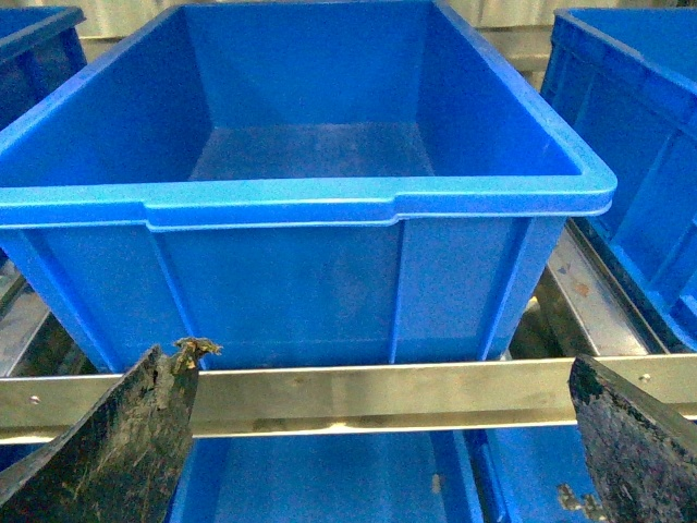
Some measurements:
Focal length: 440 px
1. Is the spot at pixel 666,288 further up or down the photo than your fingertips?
In the photo, the spot at pixel 666,288 appears further up.
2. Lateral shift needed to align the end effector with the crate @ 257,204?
With respect to the gripper tips, the lateral displacement of the crate @ 257,204 is 5.1 cm to the left.
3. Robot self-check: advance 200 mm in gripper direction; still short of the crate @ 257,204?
No
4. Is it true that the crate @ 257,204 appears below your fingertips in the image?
No.
